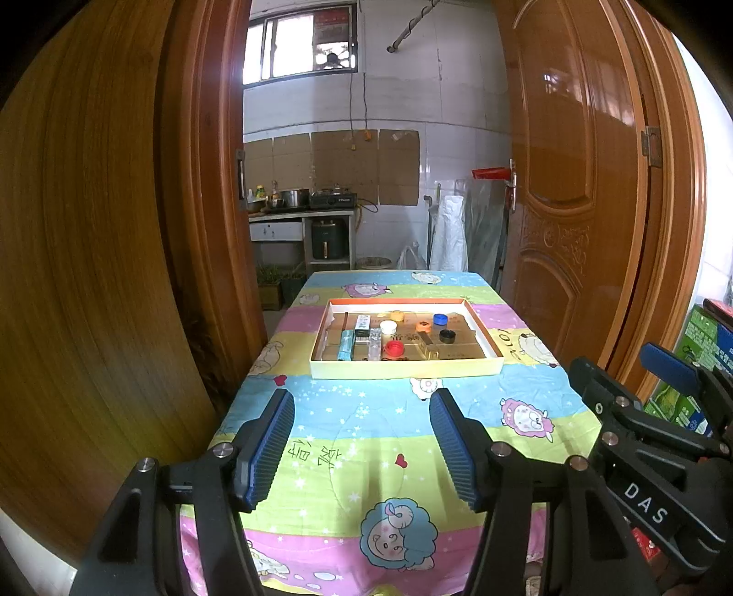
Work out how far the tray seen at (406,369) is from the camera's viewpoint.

Roughly 400 mm

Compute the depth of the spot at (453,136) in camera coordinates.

Roughly 1902 mm

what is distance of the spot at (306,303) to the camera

Roughly 660 mm

